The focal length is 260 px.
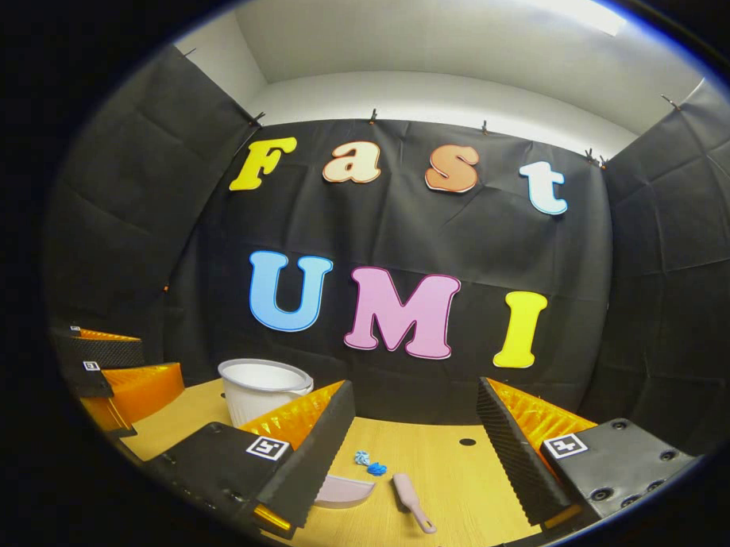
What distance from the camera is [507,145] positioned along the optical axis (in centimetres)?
85.3

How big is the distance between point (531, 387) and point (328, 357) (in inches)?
28.53

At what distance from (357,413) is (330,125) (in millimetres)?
1356

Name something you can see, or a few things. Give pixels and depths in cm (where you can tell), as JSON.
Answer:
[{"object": "desktop", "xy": [452, 476]}, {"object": "small pink broom", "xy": [411, 500]}, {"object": "white garbage bin", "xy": [262, 389], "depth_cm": 43.6}, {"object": "dustpan", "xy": [341, 491]}, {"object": "trash", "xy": [371, 464]}]

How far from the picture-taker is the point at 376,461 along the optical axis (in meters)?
0.494

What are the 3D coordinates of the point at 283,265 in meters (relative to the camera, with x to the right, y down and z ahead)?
(-0.289, -0.032, 0.869)

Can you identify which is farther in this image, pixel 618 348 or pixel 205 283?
pixel 205 283

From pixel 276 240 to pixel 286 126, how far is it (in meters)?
0.715

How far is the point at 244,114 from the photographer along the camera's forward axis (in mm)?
958

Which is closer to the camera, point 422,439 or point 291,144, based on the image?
point 422,439

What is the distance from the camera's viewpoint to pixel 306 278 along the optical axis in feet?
2.777

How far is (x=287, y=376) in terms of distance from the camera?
602 millimetres

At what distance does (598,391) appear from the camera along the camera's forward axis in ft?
1.827

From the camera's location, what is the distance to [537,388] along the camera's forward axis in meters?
0.668

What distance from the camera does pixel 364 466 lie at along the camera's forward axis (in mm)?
458

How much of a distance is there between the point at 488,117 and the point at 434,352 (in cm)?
123.2

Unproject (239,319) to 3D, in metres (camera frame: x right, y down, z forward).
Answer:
(-0.483, 0.190, 0.866)
